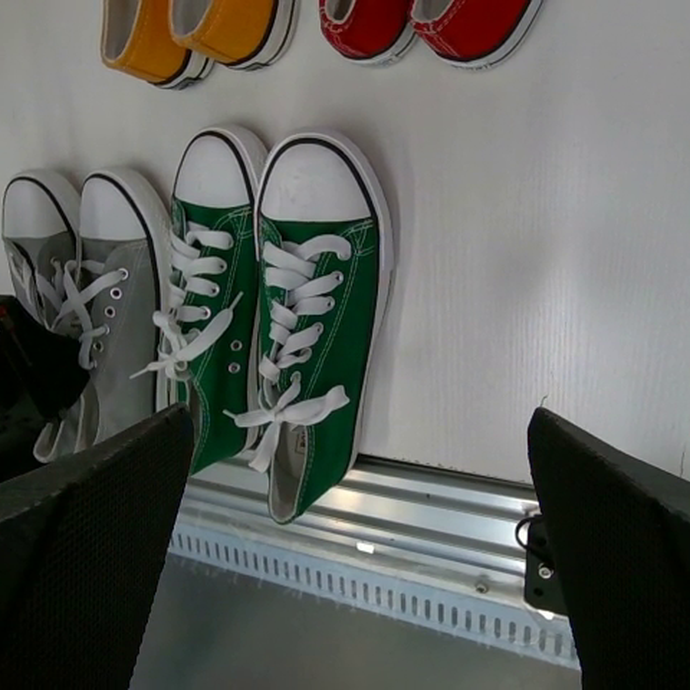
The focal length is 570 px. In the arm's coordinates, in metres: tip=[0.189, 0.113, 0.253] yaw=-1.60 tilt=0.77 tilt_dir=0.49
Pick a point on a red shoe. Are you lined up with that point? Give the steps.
Red shoe: at (473, 35)
Going straight down, the gripper lands at: (524, 298)
Error right in the image ≈ -0.027 m
Error up in the image ≈ 0.144 m
Image right, in the arm's axes = (cos(yaw), sin(yaw)) = (cos(-1.60), sin(-1.60)) = (-0.029, -1.000)
Image up, in the arm's axes = (-sin(yaw), cos(yaw)) = (1.000, -0.029)
Move = error right × image right + error up × image up = -0.027 × (-0.029, -1.000) + 0.144 × (1.000, -0.029) = (0.145, 0.023) m
Goal = tip + move = (0.189, 0.113) + (0.145, 0.023) = (0.334, 0.136) m
Length of the move = √(0.145² + 0.023²) = 0.147 m
Lined up (within 0.02 m)? 0.147 ≥ 0.02, so no
